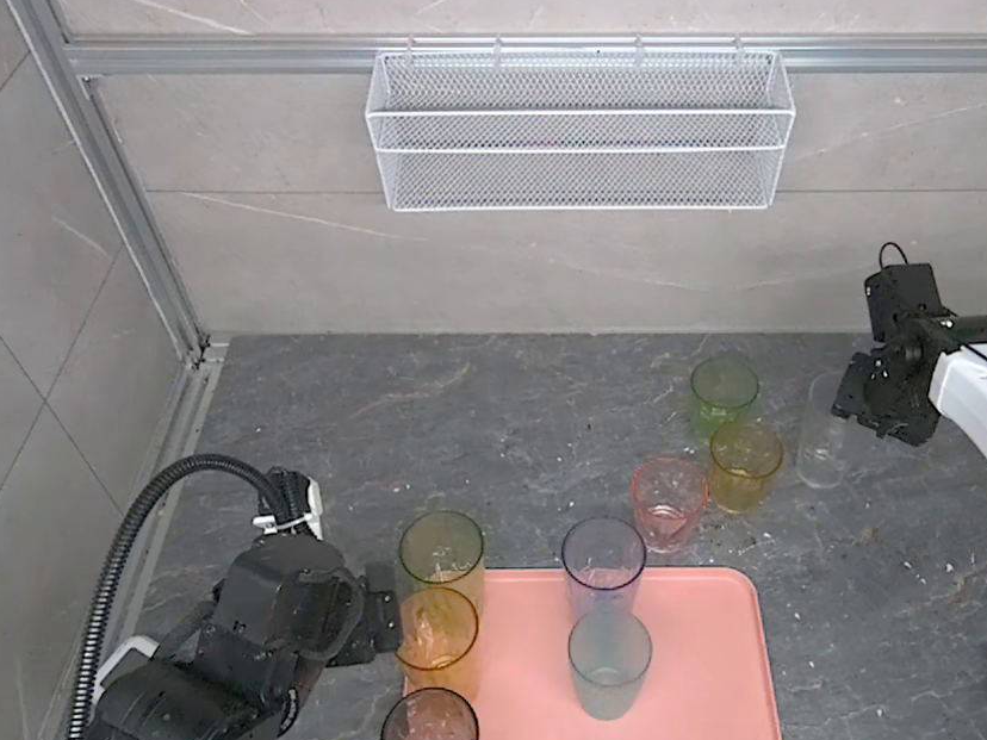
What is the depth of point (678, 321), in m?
1.245
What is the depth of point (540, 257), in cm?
117.5
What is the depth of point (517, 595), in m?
0.979
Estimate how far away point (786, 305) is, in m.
1.224
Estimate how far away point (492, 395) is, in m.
1.172
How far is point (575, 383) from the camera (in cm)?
118.8
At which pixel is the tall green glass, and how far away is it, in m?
(430, 546), 0.875 m
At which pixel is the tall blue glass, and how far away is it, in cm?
(594, 548), 85.3 cm
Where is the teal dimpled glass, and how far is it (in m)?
(609, 653), 0.908 m
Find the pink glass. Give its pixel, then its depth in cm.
(668, 502), 104.4 cm
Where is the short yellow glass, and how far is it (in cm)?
(740, 452), 104.2 cm
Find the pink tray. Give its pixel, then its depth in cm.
(706, 739), 90.2 cm
